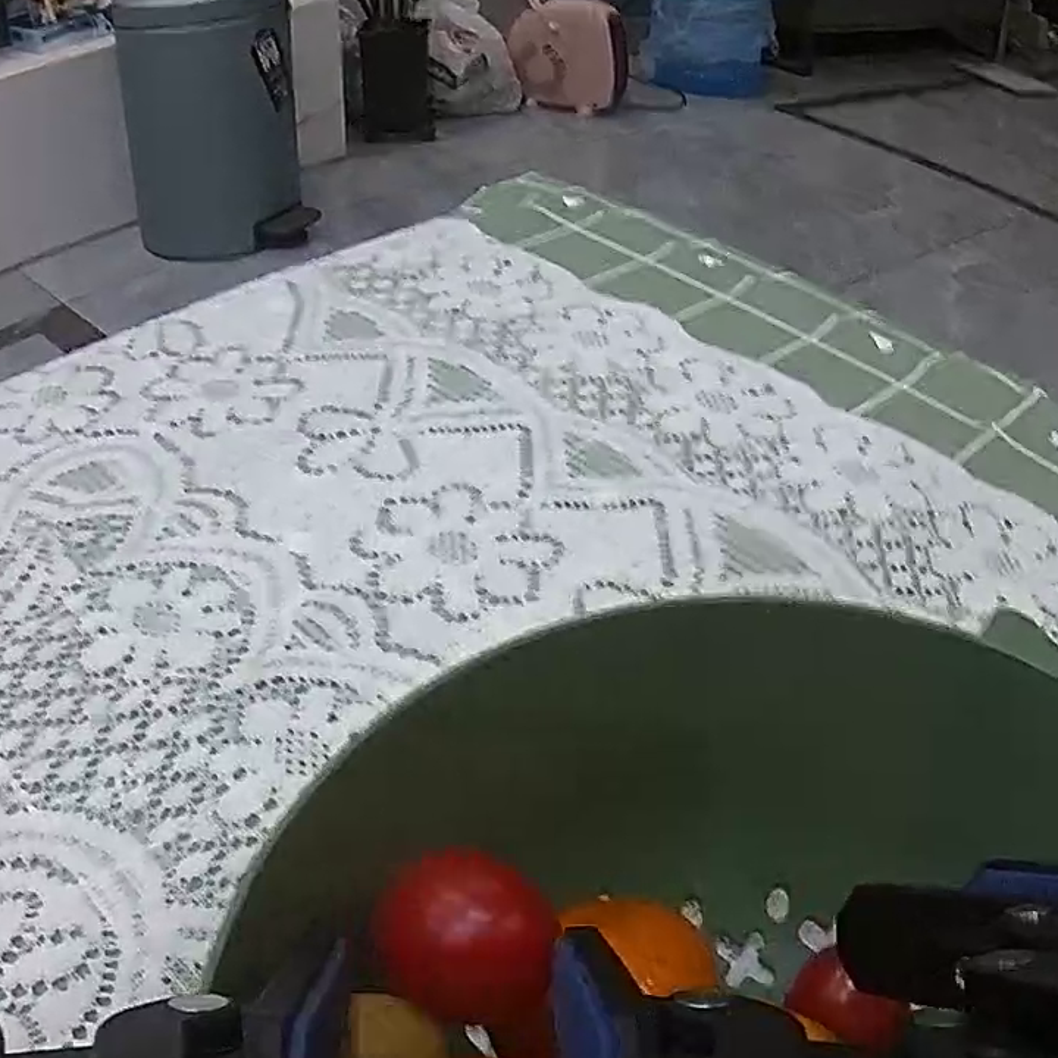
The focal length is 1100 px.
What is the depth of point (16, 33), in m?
1.38
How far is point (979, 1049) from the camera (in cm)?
8.8
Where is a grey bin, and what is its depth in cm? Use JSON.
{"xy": [204, 47], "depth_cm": 123.8}
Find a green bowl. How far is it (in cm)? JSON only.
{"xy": [742, 751], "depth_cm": 22.8}
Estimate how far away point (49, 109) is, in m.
1.35
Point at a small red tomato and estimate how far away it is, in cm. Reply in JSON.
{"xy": [465, 930], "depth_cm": 14.6}
